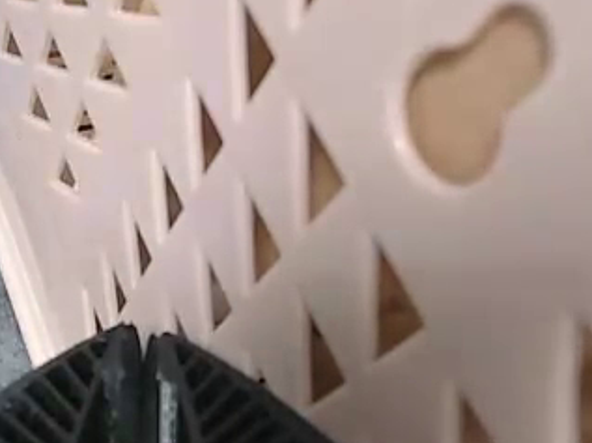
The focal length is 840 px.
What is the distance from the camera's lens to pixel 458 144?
0.262ft

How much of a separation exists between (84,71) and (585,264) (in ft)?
0.310

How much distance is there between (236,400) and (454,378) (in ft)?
0.106

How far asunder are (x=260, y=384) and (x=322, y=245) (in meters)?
0.027

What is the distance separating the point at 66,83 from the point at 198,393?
6.9cm

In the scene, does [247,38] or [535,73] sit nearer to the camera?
[535,73]

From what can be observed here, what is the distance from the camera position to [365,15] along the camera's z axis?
8.4cm

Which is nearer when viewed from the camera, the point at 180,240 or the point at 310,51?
the point at 310,51

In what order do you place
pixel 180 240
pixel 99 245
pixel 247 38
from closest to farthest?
pixel 247 38
pixel 180 240
pixel 99 245

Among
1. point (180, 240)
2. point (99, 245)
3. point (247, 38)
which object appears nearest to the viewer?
point (247, 38)

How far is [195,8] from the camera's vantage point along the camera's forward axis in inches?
4.23

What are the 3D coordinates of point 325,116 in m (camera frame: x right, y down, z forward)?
(0.003, -0.011, 0.090)

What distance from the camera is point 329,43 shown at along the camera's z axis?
0.087 meters

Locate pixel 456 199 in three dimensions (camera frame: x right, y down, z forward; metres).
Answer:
(0.015, -0.002, 0.081)

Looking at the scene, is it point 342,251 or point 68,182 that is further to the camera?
point 68,182

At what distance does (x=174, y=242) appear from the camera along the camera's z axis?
0.128 m

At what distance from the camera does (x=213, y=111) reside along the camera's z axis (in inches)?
4.27

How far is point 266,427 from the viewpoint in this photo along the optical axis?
10.1cm

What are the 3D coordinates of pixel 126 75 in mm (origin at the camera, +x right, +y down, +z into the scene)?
(-26, -22, 127)

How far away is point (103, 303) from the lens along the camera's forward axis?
159 millimetres

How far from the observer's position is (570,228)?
0.073m

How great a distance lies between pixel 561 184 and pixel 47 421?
6.6 cm

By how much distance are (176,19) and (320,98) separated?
3.2cm
